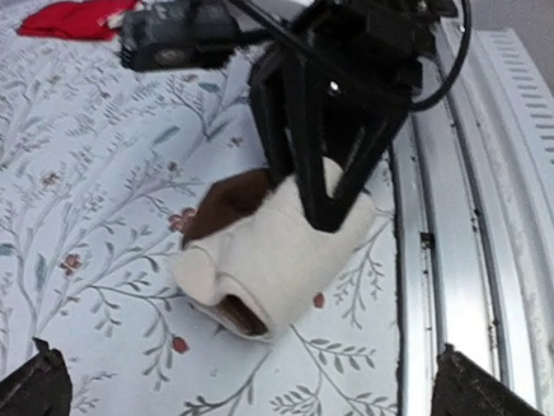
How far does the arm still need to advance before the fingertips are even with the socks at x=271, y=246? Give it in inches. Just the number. 3.2
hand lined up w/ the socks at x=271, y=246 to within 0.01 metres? No.
